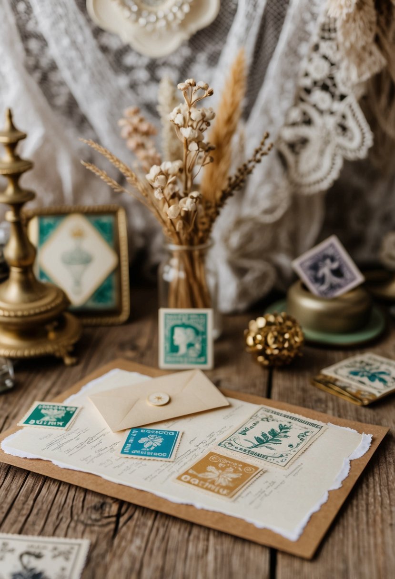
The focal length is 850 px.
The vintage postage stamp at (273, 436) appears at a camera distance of 53.5 centimetres.
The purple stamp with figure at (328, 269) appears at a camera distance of 66.9 centimetres.
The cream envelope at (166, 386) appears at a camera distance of 58.0 centimetres.
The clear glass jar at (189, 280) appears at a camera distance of 63.8 centimetres.
